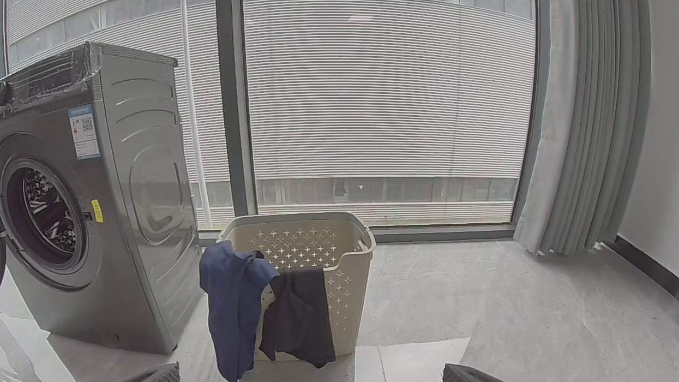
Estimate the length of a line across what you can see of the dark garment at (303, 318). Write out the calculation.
Actual size ≈ 15.2 cm
Opposite edges: (263, 324), (328, 315)
Size in the image = √((328 - 263)² + (324 - 315)²) = 66 px
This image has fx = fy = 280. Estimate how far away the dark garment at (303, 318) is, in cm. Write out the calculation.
Depth = focal length × actual size / size in the image = 280 × 15.2 / 66 = 64.5 cm
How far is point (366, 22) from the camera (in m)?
1.03
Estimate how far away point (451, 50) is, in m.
1.06
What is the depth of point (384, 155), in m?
1.28
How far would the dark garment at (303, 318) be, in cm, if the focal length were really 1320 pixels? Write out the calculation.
Depth = focal length × actual size / size in the image = 1320 × 15.2 / 66 = 304.0 cm
